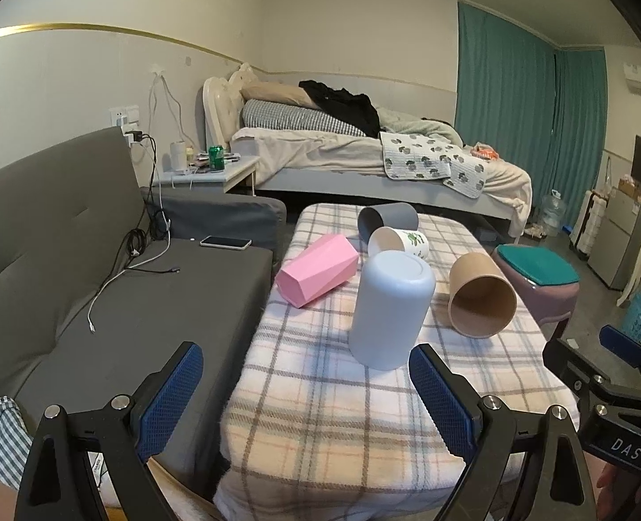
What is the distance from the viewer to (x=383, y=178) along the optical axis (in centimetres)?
147.2

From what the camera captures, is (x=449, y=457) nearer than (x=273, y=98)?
Yes

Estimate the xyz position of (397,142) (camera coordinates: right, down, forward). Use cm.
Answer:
(45.7, -69.2, 145.2)

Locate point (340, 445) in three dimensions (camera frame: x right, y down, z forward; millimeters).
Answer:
(18, 147, 182)

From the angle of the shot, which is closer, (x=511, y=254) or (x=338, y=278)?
(x=338, y=278)

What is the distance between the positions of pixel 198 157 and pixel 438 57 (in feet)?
9.00

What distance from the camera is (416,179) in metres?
1.45

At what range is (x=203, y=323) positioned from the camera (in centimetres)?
55.7

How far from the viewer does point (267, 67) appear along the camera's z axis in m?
2.36

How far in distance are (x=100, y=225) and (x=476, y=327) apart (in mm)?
914

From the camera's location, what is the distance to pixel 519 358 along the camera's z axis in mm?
256

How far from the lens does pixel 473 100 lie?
2366mm

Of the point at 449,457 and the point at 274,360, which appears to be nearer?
the point at 449,457

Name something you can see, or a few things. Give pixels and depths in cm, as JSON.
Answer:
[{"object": "plaid table", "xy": [342, 401], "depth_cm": 21.9}, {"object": "brown paper cup", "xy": [481, 294], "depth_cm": 34.2}, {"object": "phone", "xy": [225, 243], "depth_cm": 85.7}, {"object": "pale grey-blue cup", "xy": [390, 309], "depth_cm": 21.9}, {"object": "grey sofa", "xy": [94, 286], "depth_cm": 57.2}, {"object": "pink faceted cup", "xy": [318, 268], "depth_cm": 31.8}]

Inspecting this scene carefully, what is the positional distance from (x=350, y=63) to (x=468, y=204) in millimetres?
1991

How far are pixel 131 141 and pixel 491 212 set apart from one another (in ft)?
6.33

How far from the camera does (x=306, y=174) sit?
58.82 inches

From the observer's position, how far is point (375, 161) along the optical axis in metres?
1.47
